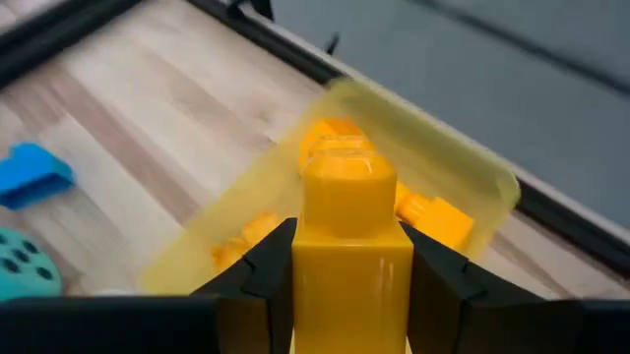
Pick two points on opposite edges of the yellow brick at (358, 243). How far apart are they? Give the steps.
Physical span ≈ 3.1 cm
Edge pixels: (292, 243), (411, 243)
Span in pixels = 411 − 292 = 119 px
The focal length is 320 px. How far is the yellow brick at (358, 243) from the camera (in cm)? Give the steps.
Distance = focal length × physical span / span in pixels = 320 × 3.1 / 119 = 8.3 cm
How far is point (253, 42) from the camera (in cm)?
43.4
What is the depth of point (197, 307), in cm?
3.5
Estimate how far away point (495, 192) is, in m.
0.272
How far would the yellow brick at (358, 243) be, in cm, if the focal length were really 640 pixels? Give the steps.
Distance = focal length × physical span / span in pixels = 640 × 3.1 / 119 = 16.7 cm
